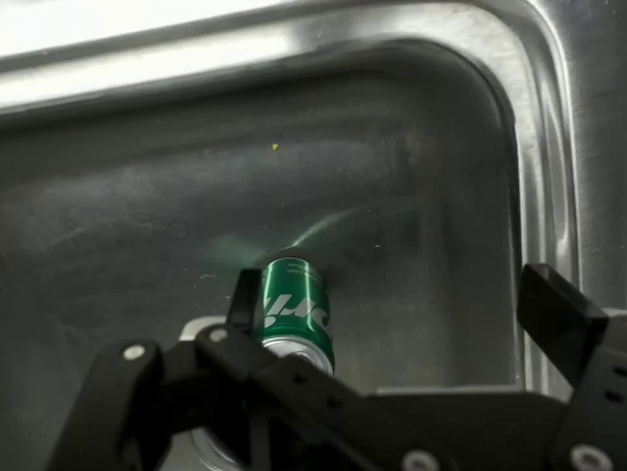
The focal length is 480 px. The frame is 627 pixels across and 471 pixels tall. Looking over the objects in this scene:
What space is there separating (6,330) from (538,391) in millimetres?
371

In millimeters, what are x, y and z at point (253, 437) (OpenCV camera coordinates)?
(-12, 42, 99)

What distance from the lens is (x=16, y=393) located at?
1.214ft

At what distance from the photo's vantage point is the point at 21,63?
205 millimetres

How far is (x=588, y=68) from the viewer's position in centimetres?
20.8

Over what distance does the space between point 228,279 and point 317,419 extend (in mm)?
294

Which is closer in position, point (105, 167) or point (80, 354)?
point (105, 167)

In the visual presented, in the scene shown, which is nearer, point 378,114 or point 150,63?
point 150,63

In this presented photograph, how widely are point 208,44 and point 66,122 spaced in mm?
164

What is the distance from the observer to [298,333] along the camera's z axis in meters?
0.272

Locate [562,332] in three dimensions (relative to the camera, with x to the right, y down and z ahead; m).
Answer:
(0.070, 0.027, 0.136)

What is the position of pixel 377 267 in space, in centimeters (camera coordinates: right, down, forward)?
(4.9, 2.5, 36.9)

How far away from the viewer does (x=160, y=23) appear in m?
0.198

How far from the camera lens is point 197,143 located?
334 millimetres

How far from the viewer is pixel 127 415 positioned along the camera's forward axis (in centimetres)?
8.9

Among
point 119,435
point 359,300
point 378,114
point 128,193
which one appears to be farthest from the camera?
point 359,300

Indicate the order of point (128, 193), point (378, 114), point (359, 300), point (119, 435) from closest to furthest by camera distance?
1. point (119, 435)
2. point (378, 114)
3. point (128, 193)
4. point (359, 300)

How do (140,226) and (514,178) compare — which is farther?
(140,226)

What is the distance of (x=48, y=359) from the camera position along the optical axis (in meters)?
0.377

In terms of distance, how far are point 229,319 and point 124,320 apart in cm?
28.0

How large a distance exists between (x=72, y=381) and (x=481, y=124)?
1.183ft

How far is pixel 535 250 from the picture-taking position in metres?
0.235

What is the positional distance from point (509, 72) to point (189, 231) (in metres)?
0.240
